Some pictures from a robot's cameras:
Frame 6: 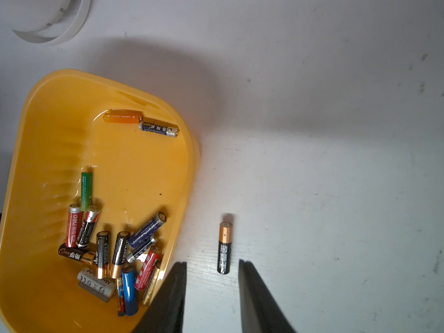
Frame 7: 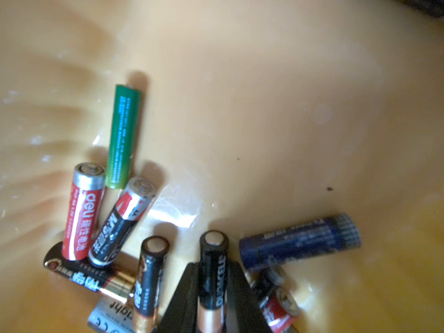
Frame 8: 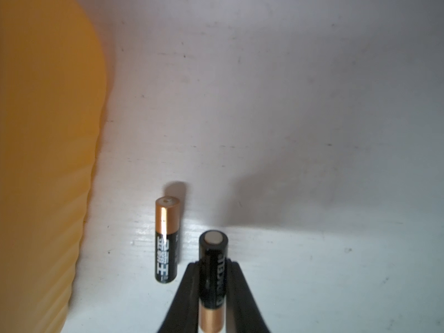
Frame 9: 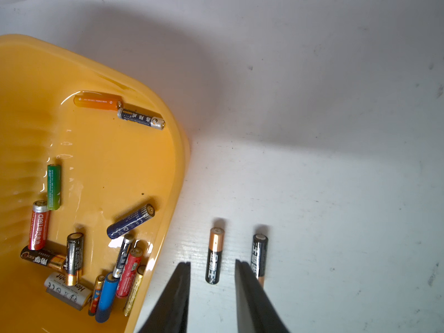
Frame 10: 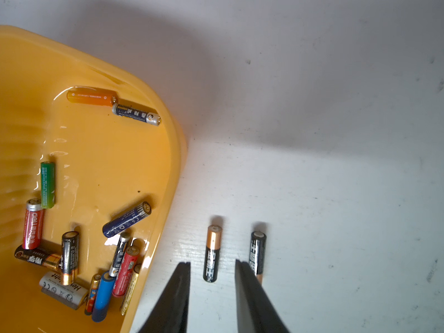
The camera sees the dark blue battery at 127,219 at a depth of 16.8 cm.
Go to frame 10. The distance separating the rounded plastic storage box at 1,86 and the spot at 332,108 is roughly 26.1 cm.
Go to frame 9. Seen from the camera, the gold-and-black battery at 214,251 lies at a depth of 17.1 cm.
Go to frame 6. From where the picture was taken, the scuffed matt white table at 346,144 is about 18.6 cm away.
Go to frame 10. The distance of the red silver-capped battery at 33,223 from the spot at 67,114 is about 10.9 cm.
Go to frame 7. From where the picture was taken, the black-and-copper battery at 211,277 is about 8.2 cm away.
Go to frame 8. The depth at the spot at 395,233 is 11.3 cm.
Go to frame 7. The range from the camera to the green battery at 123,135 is 7.5 cm.
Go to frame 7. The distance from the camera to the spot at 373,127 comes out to 7.5 cm.
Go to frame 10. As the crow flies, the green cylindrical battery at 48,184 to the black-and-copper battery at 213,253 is 17.2 cm.
